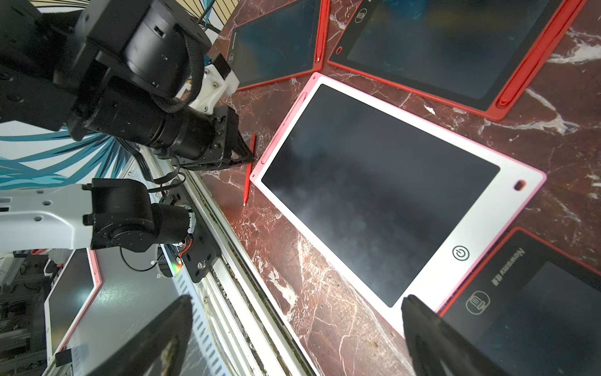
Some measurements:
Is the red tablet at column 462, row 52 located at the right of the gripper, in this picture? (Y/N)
Y.
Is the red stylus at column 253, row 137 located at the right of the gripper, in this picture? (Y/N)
N.
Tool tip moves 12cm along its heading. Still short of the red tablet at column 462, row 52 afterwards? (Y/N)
Y.
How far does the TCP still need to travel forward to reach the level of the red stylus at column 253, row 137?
11.7in.
